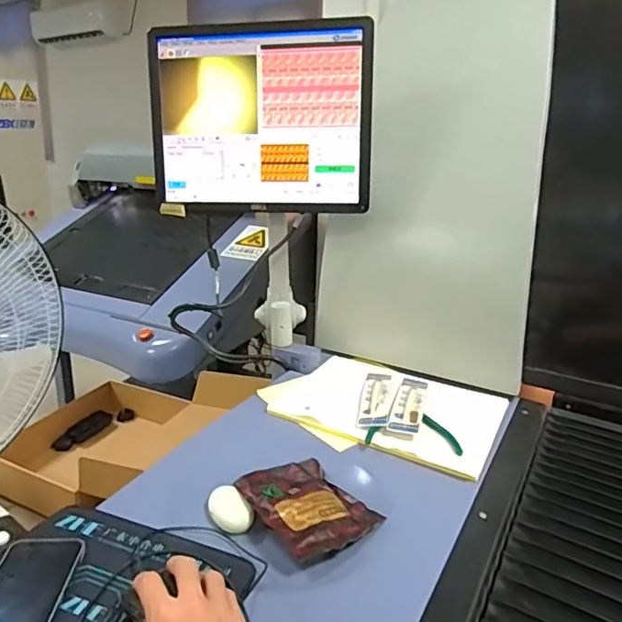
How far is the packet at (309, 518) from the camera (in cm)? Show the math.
Edge pixels: (257, 469), (331, 555)
Physical size ≈ 13.4 cm
Size in pixels = √((331 − 257)² + (555 − 469)²) = 113 px
Focal length ≈ 530 px
Distance from the camera = focal length × physical size ÷ size in pixels = 530 × 13.4 ÷ 113 = 62.8 cm
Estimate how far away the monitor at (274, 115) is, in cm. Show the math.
Edge pixels: (151, 115), (371, 115)
Physical size ≈ 37.1 cm
Size in pixels = 371 − 151 = 220 px
Distance from the camera = focal length × physical size ÷ size in pixels = 530 × 37.1 ÷ 220 = 89.4 cm
